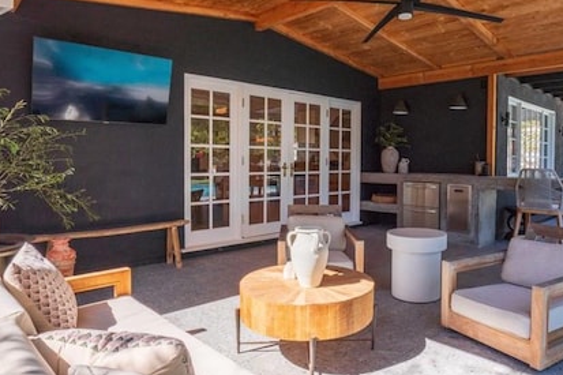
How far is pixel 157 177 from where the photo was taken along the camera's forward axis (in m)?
5.19

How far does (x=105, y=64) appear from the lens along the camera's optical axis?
4576 mm

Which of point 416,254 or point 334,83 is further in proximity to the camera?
point 334,83

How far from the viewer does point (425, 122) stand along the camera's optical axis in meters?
7.01

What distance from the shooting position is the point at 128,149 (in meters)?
4.98

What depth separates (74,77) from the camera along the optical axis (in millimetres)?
4439

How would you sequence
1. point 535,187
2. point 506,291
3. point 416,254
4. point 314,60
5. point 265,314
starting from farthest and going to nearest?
point 314,60, point 535,187, point 416,254, point 506,291, point 265,314

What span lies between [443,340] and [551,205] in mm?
3036

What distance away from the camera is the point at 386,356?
2713mm

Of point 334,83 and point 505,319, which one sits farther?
point 334,83

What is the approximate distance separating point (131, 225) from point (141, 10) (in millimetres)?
2369

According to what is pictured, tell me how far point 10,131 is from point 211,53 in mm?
2365

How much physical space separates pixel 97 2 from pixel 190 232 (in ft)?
8.84

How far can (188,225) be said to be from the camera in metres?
5.46

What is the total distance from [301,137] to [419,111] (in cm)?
210

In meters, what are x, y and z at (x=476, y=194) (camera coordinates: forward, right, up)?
(5.81, 2.69, -0.09)

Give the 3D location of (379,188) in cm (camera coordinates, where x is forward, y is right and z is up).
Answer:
(761, 175, -2)

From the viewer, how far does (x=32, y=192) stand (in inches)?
176

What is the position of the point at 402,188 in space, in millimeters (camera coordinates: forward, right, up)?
(6746, 1918, -18)

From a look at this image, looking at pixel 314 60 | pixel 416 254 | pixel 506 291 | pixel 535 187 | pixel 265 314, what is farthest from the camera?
pixel 314 60

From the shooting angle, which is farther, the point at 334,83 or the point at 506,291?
the point at 334,83

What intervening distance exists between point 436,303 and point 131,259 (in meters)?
3.28

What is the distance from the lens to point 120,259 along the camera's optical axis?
196 inches
